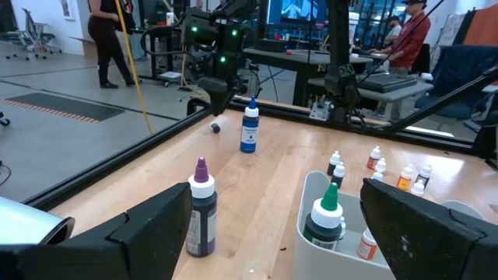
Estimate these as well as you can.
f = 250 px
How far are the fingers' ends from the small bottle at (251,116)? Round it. 39 cm.
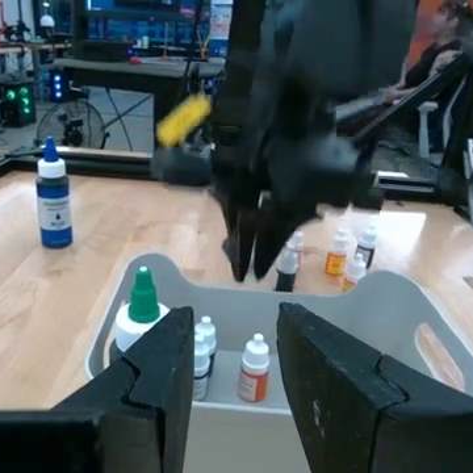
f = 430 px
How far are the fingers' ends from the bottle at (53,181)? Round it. 36 cm.
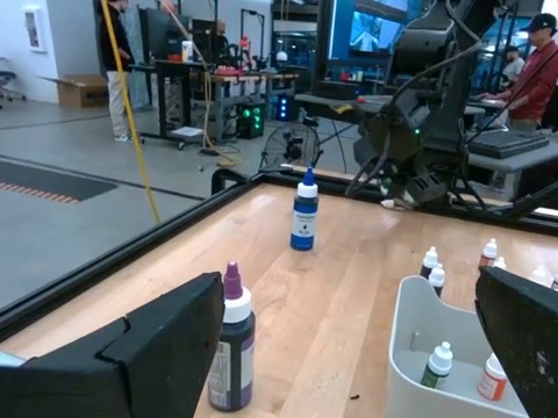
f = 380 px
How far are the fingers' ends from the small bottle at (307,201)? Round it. 39 cm.
